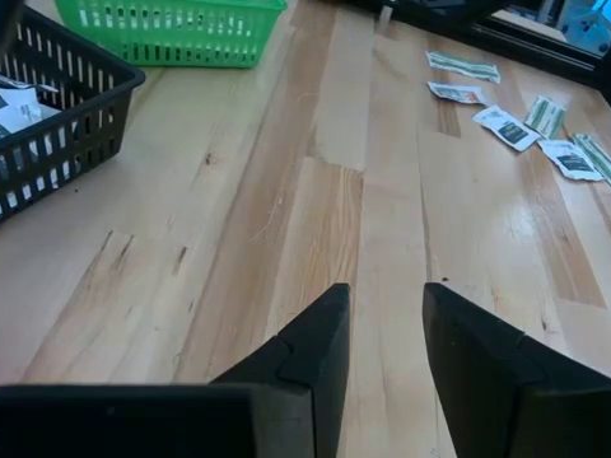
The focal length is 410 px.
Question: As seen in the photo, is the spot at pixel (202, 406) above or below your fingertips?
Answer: Below.

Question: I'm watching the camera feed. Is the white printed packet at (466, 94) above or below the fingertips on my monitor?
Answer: Above.

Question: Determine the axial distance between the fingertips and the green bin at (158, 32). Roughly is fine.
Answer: 219 mm.

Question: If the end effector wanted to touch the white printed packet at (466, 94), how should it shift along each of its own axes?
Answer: 108 mm to the right, 45 mm up, 354 mm forward.

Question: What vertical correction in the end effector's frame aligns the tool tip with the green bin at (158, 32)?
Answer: 90 mm up.

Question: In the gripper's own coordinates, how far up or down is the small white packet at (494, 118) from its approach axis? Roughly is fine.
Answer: 22 mm up.

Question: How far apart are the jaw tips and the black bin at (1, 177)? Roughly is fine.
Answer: 178 mm.

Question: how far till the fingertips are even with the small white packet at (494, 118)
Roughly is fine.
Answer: 328 mm.

